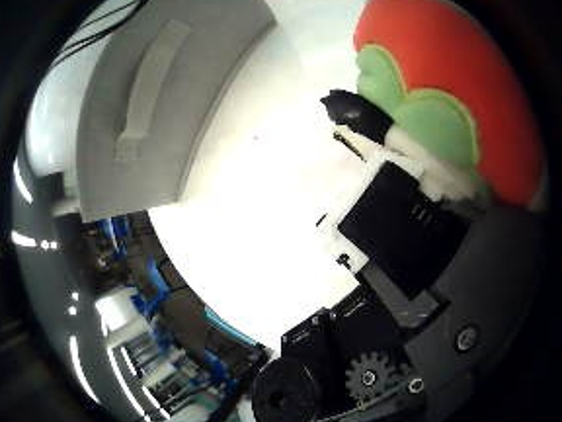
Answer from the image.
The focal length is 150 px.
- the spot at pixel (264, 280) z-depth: 175 millimeters
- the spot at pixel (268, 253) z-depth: 163 millimeters
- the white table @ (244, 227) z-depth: 169 millimeters
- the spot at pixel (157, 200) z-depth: 177 millimeters
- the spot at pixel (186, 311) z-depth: 2225 millimeters
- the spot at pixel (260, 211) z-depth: 156 millimeters
